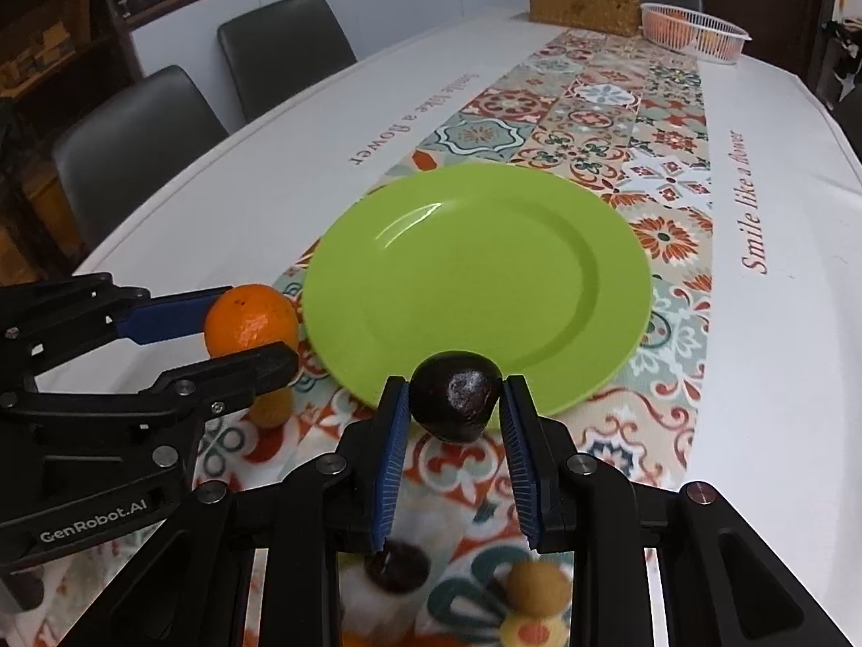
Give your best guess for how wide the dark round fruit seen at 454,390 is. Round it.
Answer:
1 inch
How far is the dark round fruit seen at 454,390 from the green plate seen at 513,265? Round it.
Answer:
6 inches
